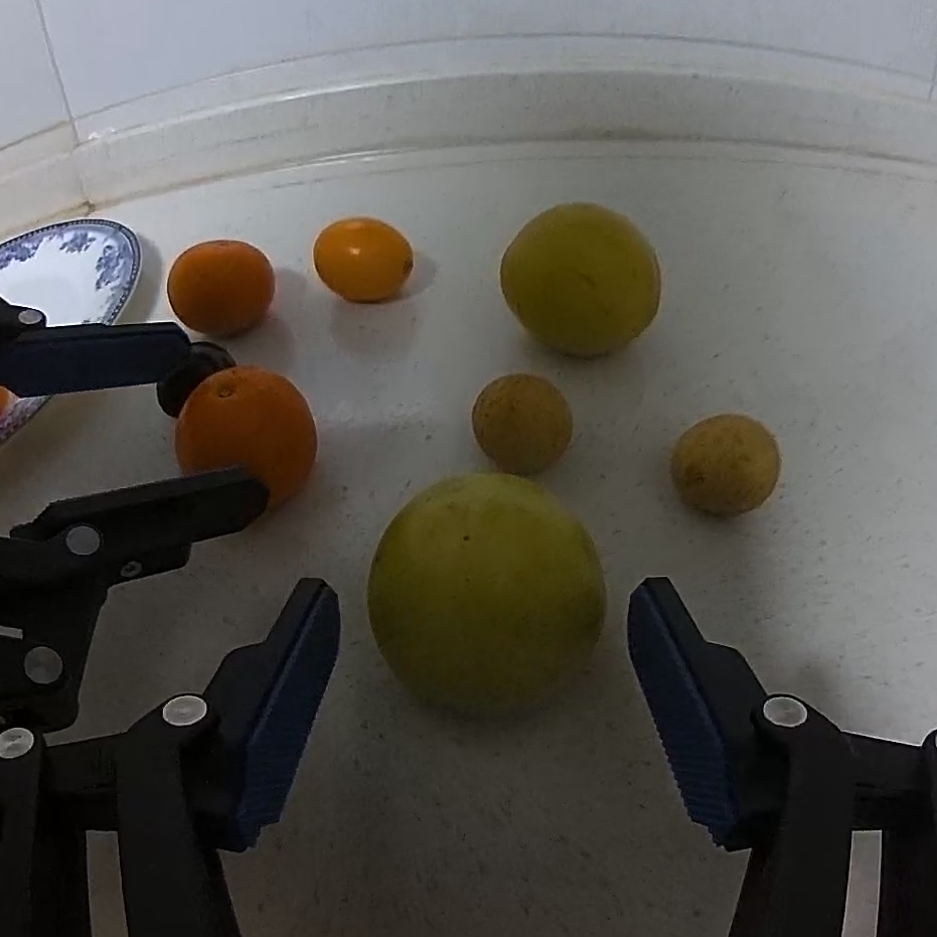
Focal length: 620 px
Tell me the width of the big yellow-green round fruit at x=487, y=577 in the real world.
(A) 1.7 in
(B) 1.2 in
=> A
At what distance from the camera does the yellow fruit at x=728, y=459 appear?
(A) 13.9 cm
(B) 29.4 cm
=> A
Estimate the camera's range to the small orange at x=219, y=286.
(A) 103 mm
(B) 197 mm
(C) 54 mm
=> B
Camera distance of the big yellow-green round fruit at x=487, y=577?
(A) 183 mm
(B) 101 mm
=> B
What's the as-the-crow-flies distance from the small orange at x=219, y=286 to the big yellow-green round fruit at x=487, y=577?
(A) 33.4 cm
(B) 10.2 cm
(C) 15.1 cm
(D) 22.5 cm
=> C
